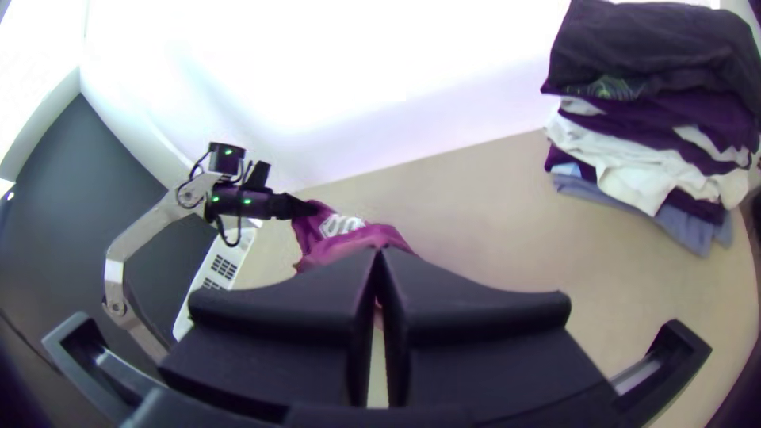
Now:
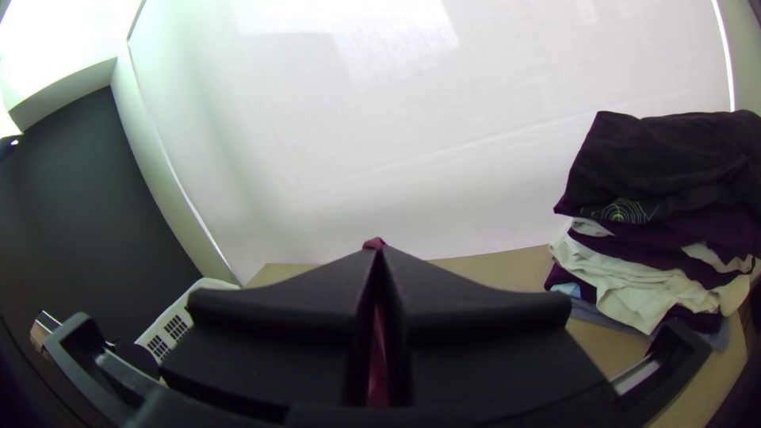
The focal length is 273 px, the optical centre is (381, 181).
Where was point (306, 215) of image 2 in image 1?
[303, 139]
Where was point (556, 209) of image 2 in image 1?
[543, 89]
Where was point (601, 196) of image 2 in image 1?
[584, 73]
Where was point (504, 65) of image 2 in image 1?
out of view
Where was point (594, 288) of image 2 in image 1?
[593, 167]
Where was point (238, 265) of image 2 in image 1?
hidden
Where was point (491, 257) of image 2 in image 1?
[489, 145]
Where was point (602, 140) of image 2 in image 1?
[579, 22]
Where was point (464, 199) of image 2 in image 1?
[452, 91]
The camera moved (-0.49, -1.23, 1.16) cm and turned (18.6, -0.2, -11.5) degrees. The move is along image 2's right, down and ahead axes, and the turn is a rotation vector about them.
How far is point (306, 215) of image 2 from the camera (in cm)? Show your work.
In image 1: (303, 139)
Lens distortion: small
With the camera's turn undone = (303, 139) rotated by (-18.6, 0.2, 11.5) degrees = (305, 213)
Parallax in y = 213 - 215 = -2 px, too small to triangulate
Estimated depth ≈ 75.0 cm
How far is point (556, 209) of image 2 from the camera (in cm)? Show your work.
In image 1: (543, 89)
Lens distortion: too large to triangulate
Estimated depth ≈ 29.6 cm
